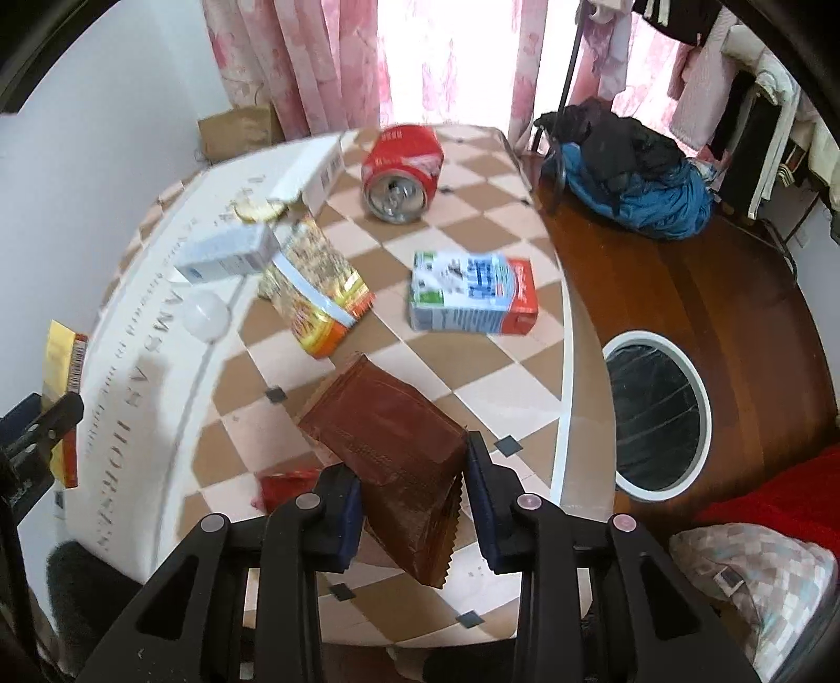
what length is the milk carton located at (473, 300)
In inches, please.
~3.4 in
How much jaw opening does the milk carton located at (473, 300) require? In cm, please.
~5.5 cm
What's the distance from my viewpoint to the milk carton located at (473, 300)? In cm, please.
~20.4 cm
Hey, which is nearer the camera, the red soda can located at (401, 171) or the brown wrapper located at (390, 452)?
the brown wrapper
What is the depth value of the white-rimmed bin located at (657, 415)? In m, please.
~0.458 m
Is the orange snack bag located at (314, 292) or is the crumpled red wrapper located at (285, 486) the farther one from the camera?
the orange snack bag
